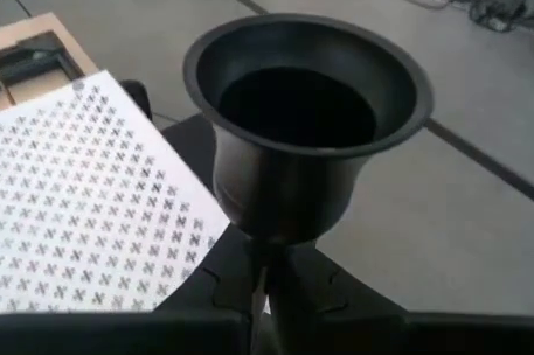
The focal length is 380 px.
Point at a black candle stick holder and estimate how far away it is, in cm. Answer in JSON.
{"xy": [303, 111], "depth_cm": 9.3}
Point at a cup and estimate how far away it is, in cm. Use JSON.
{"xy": [283, 187], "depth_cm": 7.0}
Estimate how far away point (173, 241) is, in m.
0.222
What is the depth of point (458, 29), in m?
2.083
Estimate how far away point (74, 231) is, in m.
0.224
